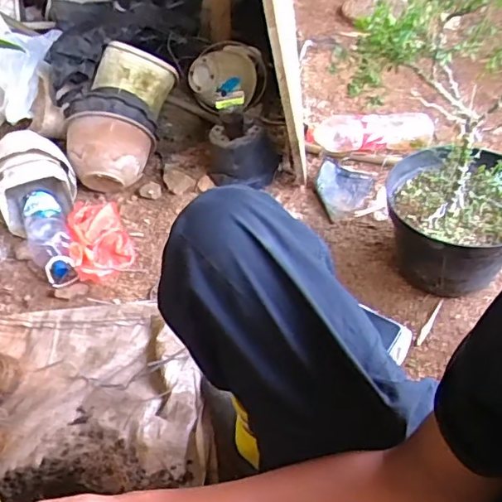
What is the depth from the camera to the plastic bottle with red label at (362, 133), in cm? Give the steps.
Edges: (306, 134), (434, 131)
True span across the line of sight ≈ 31.8 cm
Span in pixels = √((434 - 306)² + (134 - 131)²) = 128 px
Focal length ≈ 530 px
Distance from the camera = focal length · true span / span in pixels = 530 · 31.8 / 128 = 131.7 cm
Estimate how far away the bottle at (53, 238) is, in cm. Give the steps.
Edges: (37, 189), (57, 288)
True span across the line of sight ≈ 21.9 cm
Span in pixels = √((57 - 37)² + (288 - 189)²) = 101 px
Distance from the camera = focal length · true span / span in pixels = 530 · 21.9 / 101 = 114.9 cm
